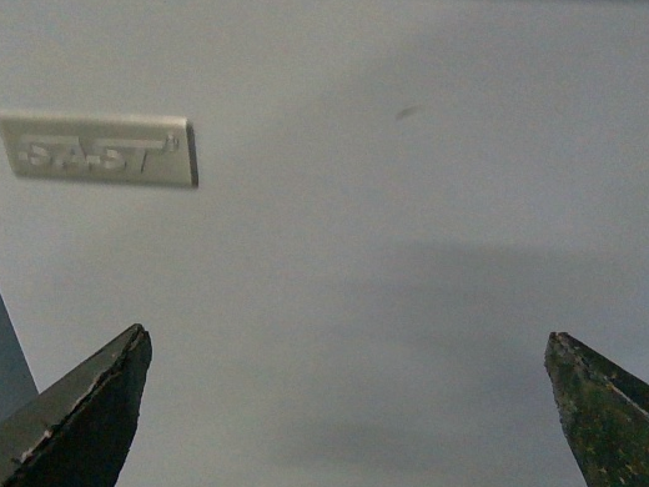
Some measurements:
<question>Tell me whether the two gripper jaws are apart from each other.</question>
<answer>Yes, there is a wide gap between the two jaws.</answer>
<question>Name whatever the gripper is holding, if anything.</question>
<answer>Nothing; the jaws are open and empty.</answer>
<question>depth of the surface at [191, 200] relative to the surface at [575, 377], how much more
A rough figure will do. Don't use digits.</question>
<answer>twelve centimetres</answer>
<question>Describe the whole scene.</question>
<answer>A plain, pale grey surface fills most of the view, with a rectangular metallic badge with raised lettering at the upper left and a small dark mark near the top. Two dark, worn gripper jaws reach in from the lower left and lower right corners, with faint shadows or reflections on the surface between them.</answer>
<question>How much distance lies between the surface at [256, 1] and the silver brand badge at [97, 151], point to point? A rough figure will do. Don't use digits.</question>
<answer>nine centimetres</answer>
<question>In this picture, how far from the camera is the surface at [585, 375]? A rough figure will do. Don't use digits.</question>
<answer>nine centimetres</answer>
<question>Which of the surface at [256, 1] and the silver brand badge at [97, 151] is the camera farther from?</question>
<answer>the silver brand badge at [97, 151]</answer>
